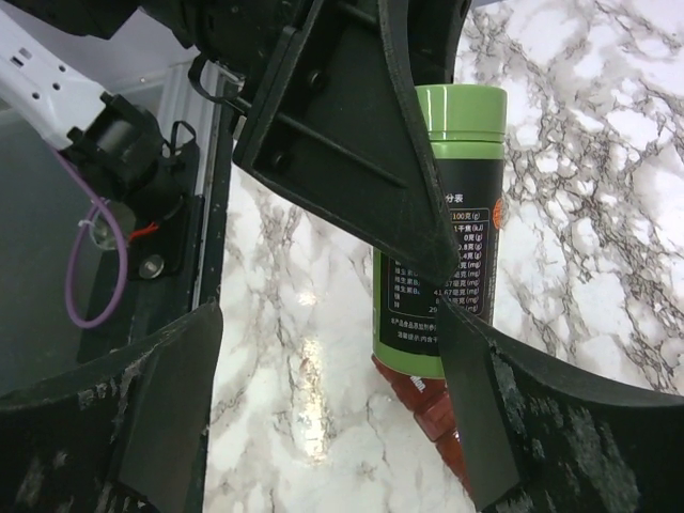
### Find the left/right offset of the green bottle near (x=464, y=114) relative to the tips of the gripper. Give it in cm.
4.8 cm to the right.

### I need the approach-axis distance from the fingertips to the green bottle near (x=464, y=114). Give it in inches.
2.0 in.

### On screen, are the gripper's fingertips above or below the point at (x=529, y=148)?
Below.

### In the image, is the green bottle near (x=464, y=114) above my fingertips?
Yes.

